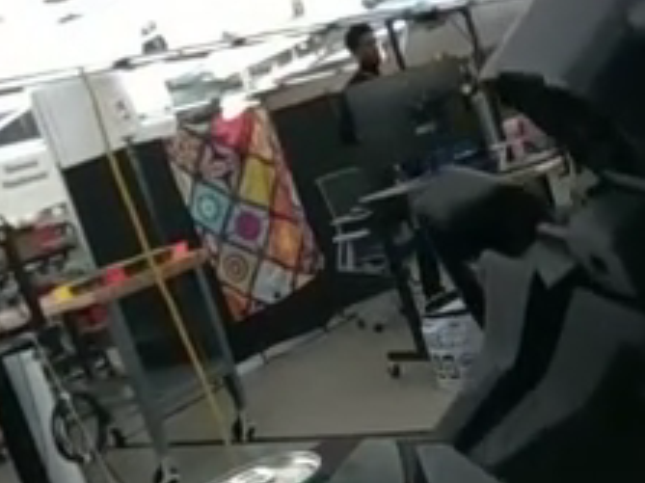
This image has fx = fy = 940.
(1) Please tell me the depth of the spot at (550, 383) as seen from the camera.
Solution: Roughly 21.0 cm
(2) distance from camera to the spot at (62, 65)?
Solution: Roughly 531.2 cm
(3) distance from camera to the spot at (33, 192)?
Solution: Roughly 525.3 cm
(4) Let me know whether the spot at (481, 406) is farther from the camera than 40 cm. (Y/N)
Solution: N
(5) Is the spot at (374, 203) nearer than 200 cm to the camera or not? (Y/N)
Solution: N
